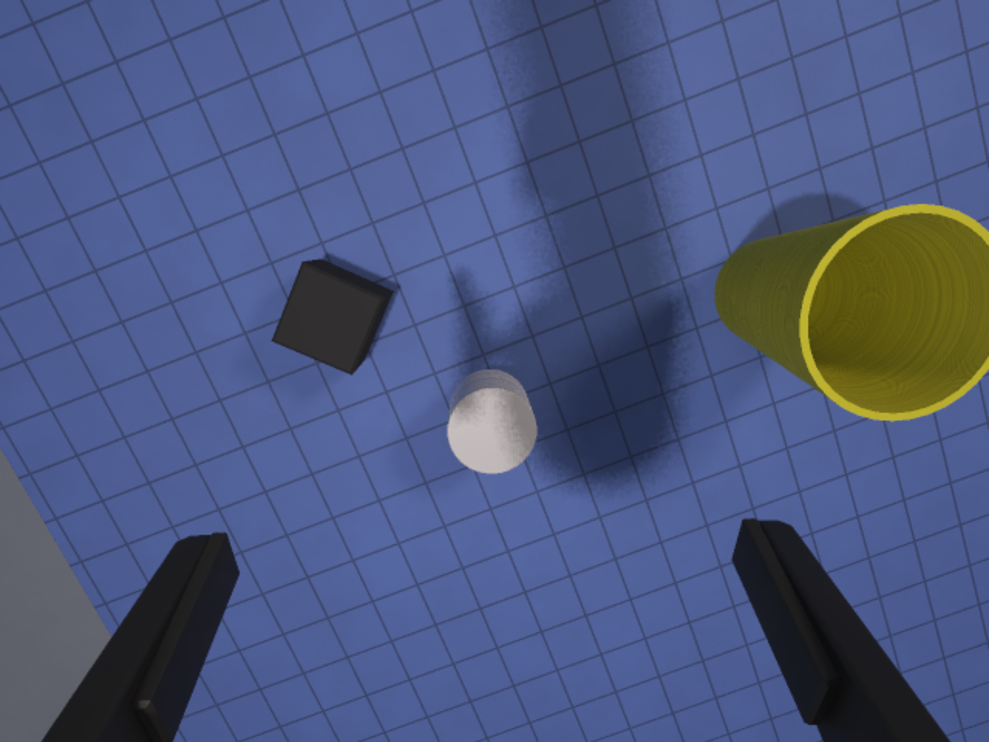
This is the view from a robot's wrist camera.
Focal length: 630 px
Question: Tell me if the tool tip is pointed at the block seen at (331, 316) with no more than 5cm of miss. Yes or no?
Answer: no

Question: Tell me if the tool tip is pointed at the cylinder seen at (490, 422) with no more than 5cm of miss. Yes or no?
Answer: no

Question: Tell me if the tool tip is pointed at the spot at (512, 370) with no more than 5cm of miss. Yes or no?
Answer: no

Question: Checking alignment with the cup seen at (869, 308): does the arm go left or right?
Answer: right

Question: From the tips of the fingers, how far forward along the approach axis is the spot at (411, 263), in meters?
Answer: 0.253m

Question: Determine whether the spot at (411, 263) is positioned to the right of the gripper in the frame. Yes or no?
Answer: no

